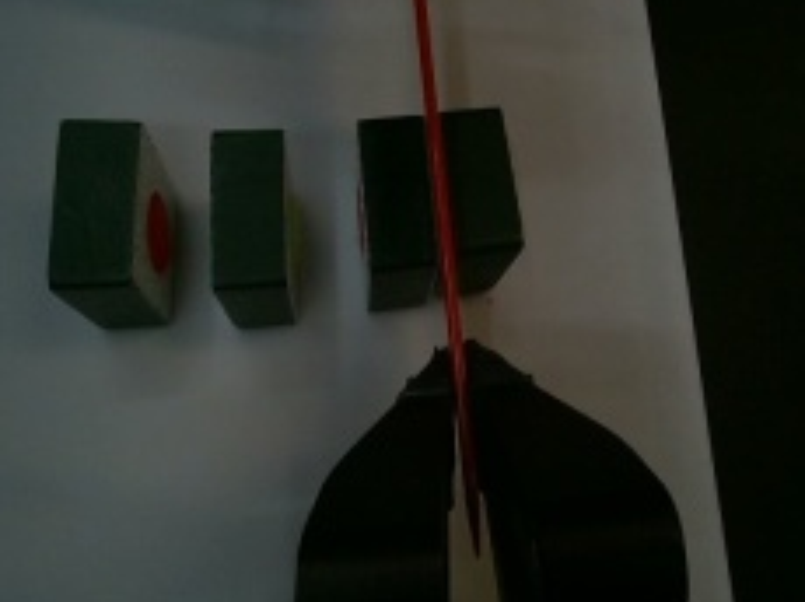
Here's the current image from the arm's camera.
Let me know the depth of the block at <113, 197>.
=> Somewhere near 13.9 cm.
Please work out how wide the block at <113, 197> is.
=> Somewhere near 3.2 cm.
